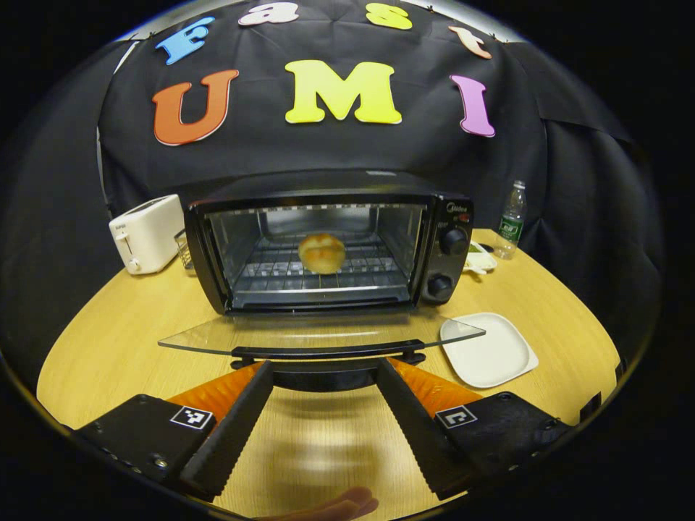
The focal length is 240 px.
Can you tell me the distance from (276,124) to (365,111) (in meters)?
0.277

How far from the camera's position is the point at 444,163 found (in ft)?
2.241

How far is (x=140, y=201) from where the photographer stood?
1.801 feet

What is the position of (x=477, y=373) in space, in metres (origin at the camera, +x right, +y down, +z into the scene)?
(0.169, 0.159, 0.226)

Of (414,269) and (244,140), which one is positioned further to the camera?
(244,140)

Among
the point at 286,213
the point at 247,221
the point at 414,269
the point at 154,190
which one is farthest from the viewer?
the point at 154,190

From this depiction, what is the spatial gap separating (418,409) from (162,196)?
872 millimetres

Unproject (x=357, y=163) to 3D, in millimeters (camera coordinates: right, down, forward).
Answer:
(35, -336, 648)

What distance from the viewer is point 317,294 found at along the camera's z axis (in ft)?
1.042

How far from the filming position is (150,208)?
0.363m

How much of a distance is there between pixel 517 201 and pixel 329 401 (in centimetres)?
62.7

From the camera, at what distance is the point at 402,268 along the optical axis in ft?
1.109

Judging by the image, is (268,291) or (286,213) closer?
(268,291)

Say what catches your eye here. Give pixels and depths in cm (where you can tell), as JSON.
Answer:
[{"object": "glass oven door", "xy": [320, 334]}, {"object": "bun", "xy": [321, 253], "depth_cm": 31.8}, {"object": "desk", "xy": [106, 347]}]

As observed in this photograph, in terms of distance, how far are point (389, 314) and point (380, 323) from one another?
0.020m

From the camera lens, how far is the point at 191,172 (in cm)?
55.6

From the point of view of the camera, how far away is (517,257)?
53.5 centimetres

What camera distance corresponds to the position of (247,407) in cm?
8.4
